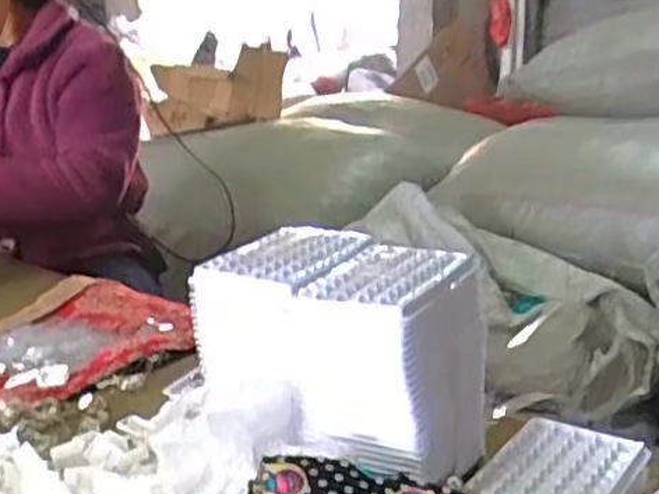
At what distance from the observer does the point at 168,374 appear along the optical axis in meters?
0.83

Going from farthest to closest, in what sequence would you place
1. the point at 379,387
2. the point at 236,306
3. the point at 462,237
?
the point at 462,237 > the point at 236,306 > the point at 379,387

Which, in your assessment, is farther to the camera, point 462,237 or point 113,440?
point 462,237

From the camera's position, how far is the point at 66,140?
154.1 cm

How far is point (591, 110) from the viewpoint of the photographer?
2796 mm

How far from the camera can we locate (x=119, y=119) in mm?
1660

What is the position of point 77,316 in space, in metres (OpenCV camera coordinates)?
(-0.281, 0.077, 0.957)

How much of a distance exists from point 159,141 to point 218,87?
76.4 cm

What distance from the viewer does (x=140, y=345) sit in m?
0.85

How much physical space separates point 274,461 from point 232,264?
0.526 ft

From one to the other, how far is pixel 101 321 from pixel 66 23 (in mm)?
800

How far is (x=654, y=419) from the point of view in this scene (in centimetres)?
173.4

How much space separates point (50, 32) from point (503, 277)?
43.50 inches

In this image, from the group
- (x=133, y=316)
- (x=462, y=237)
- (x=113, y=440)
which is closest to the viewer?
(x=113, y=440)

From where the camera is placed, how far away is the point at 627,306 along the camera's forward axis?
1.86m

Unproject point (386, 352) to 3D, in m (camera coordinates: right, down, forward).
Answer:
(0.036, 0.067, 0.537)

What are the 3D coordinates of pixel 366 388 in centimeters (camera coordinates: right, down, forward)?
(2.4, 9.2, 55.2)

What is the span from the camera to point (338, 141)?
2.54 meters

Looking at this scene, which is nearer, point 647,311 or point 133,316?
point 133,316

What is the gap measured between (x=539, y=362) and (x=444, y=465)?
1054mm

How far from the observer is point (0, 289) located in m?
1.09

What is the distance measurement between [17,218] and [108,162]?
186mm

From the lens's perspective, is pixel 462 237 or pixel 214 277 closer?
pixel 214 277
